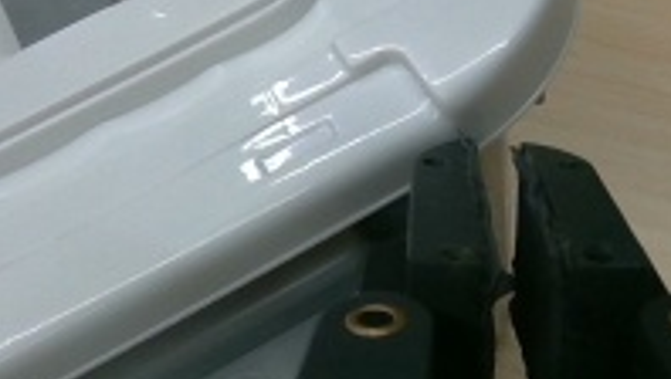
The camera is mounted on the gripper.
1. Estimate how far from the lens the surface at (669, 25) is. I need it in inches. A rough figure will do. Tell me briefly.
Roughly 10 in from the viewpoint.
2. please estimate depth for the surface at (662, 15)
I need it in inches. A rough figure will do. Tell me briefly.
The depth is 11 in.
3. Going by depth from the camera, is the surface at (642, 109) the nearer one relative to the surface at (350, 367)? Return a boolean.
false
4. How far into the scene is the surface at (611, 177), counting from the camera in inches? A rough figure will do. Tell me briefly.
Its depth is about 9 in.
5. Let me know the depth of the surface at (618, 147). I need it in inches. A rough figure will do. Tell me briefly.
10 in from the camera.
